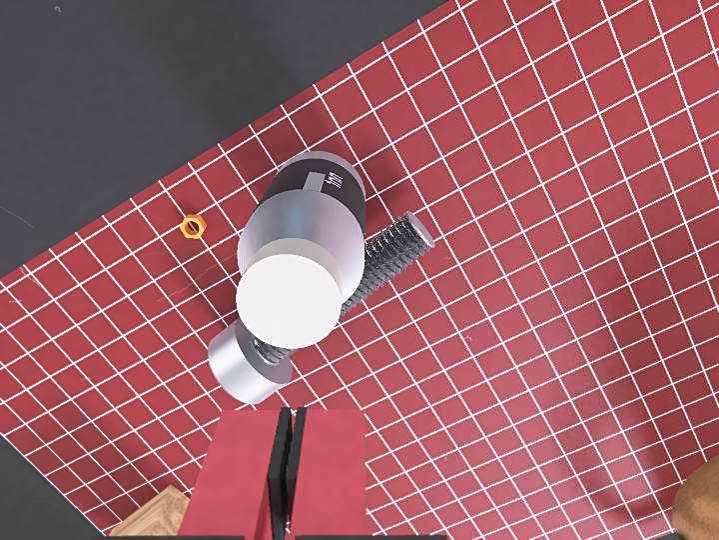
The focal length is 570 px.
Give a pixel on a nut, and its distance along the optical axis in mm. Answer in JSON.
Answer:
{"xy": [187, 229], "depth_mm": 264}

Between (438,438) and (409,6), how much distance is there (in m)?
0.215

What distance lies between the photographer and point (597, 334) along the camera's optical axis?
28.6 centimetres

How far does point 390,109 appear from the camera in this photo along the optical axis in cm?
24.4

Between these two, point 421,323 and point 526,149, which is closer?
point 526,149

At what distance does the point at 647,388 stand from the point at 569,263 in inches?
3.39

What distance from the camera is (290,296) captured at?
163mm

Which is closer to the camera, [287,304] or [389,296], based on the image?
[287,304]

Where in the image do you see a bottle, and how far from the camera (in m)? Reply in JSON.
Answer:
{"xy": [303, 251], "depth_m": 0.161}

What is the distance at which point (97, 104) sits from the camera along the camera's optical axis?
0.804ft

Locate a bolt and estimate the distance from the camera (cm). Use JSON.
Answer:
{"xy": [265, 363], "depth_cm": 26.2}

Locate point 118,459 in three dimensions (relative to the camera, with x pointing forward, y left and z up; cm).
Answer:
(32.2, 13.5, -10.6)

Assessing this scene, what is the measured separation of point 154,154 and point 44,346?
121 millimetres

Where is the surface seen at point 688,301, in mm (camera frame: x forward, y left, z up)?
(278, -159, -15)

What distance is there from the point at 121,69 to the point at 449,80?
13.7cm

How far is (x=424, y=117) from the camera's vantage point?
24.5cm

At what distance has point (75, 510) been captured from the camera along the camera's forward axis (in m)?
0.338

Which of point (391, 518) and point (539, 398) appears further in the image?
point (391, 518)

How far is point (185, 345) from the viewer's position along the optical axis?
0.957ft

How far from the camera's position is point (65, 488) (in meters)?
0.331
